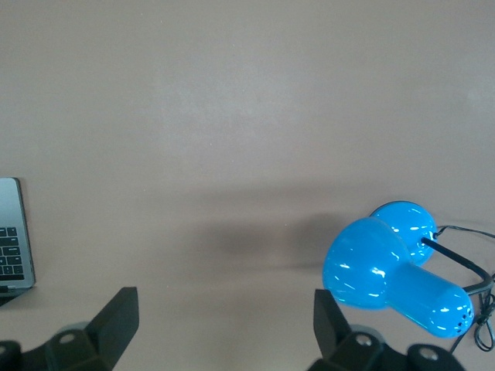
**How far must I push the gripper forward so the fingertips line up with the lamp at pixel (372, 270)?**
About 6.0 in along the axis.

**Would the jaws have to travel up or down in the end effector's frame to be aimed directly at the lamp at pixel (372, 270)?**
It's down in the gripper's frame.

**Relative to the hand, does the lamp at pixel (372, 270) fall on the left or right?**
Right, as far as I can tell.

